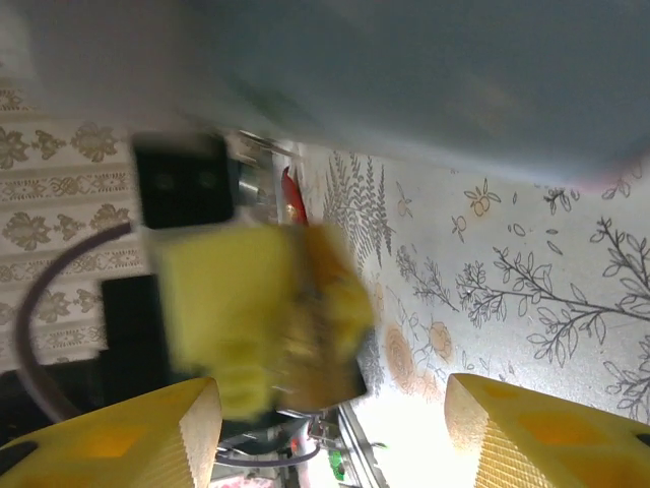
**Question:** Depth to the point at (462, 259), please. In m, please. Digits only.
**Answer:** 0.152

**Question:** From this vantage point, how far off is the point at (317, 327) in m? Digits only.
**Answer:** 0.090

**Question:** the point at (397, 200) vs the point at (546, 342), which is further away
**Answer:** point at (397, 200)

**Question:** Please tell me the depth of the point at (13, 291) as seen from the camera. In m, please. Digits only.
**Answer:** 0.693

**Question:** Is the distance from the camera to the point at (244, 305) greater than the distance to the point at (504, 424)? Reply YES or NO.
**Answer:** YES

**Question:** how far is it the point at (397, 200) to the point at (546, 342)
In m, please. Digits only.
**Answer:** 0.106

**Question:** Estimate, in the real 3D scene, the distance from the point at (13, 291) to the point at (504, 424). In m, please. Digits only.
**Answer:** 0.859

